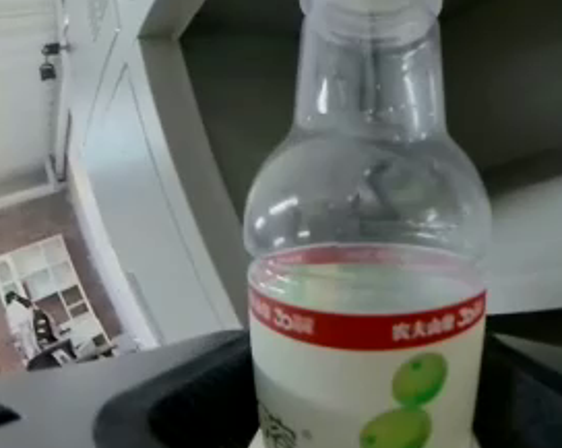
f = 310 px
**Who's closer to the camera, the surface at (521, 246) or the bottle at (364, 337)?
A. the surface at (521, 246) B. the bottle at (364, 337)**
B.

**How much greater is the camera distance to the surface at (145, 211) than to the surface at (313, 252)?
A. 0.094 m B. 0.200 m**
B.

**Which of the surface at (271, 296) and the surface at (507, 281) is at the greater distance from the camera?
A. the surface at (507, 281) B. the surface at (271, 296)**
A.

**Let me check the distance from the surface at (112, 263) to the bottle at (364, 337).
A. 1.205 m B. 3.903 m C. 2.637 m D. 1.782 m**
B.

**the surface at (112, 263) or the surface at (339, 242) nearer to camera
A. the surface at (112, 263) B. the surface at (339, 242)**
B.

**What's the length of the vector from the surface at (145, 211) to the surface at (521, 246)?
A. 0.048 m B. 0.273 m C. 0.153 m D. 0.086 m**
B.

